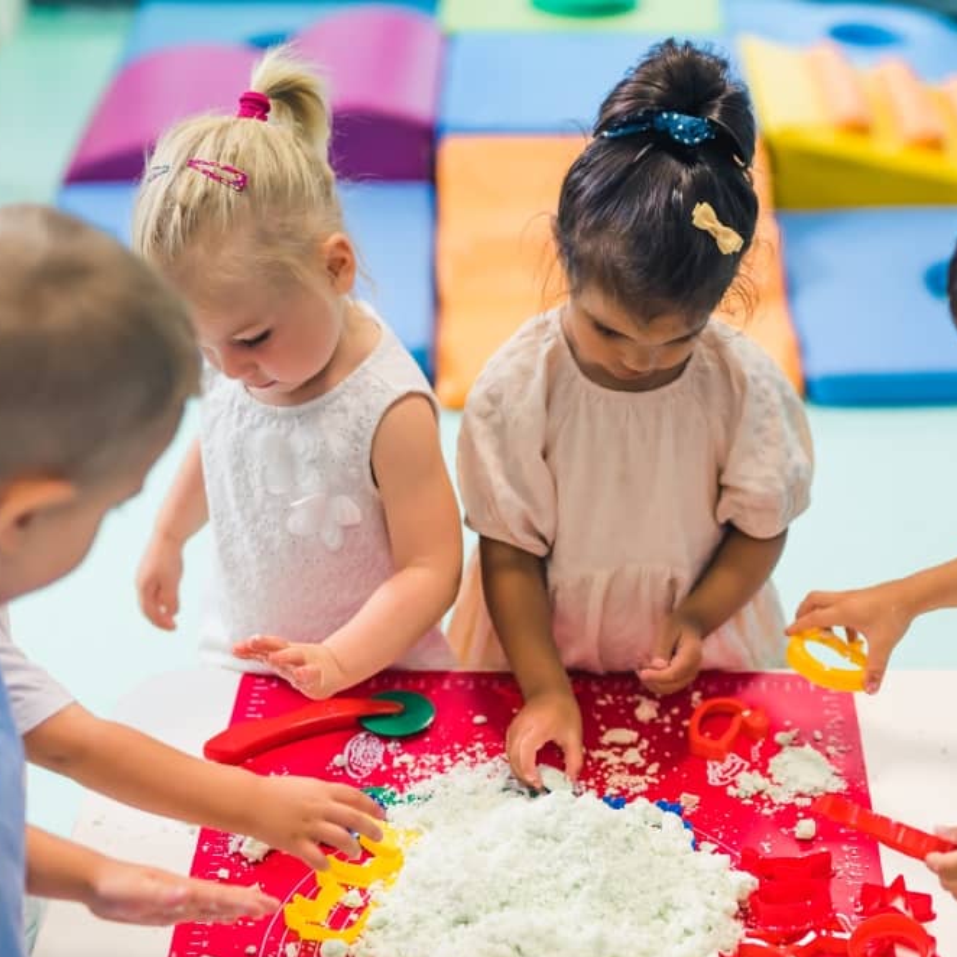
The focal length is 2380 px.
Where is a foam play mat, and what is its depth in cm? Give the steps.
Pixel: (369, 227)
Opposite edges: (65, 187), (430, 268)
Apparent size = √((430 - 65)² + (268 - 187)²) = 374 px
Actual size ≈ 55.5 cm
Depth = focal length · actual size / apparent size = 2380 · 55.5 / 374 = 353.2 cm
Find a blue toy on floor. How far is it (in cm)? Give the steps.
Pixel: (537, 81)
Opposite edges: (441, 99), (727, 41)
Apparent size = √((727 - 441)² + (99 - 41)²) = 292 px
Actual size ≈ 47.2 cm
Depth = focal length · actual size / apparent size = 2380 · 47.2 / 292 = 384.7 cm
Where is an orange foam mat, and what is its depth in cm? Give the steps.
Pixel: (526, 262)
Opposite edges: (440, 236), (787, 299)
Apparent size = √((787 - 440)² + (299 - 236)²) = 353 px
Actual size ≈ 51.2 cm
Depth = focal length · actual size / apparent size = 2380 · 51.2 / 353 = 345.2 cm
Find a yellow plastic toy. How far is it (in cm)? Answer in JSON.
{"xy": [882, 129], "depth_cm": 372.4}
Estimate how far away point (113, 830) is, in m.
2.101
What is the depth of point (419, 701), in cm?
220.1
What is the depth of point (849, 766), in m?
2.157
